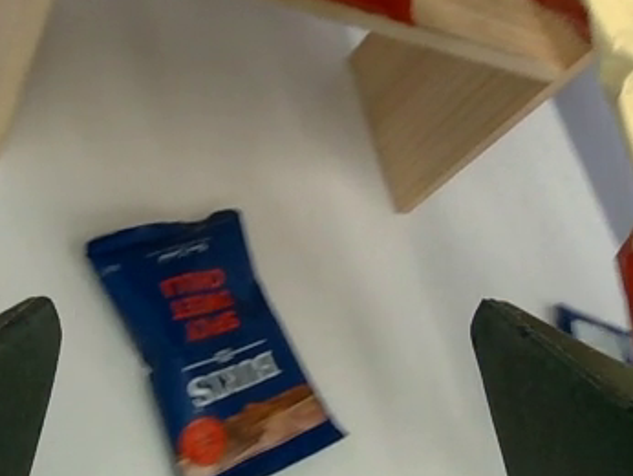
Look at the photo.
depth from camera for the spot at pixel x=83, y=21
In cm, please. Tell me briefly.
I'd estimate 60 cm.
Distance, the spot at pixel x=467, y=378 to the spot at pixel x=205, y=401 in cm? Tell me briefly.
It comes to 27 cm.
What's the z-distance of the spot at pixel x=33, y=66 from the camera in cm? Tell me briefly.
Looks like 56 cm.
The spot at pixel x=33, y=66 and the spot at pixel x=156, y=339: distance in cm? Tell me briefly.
approx 25 cm
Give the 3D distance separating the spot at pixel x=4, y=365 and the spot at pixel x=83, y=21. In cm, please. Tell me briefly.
It's about 55 cm.
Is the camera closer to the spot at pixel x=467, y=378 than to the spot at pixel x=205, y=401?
No.
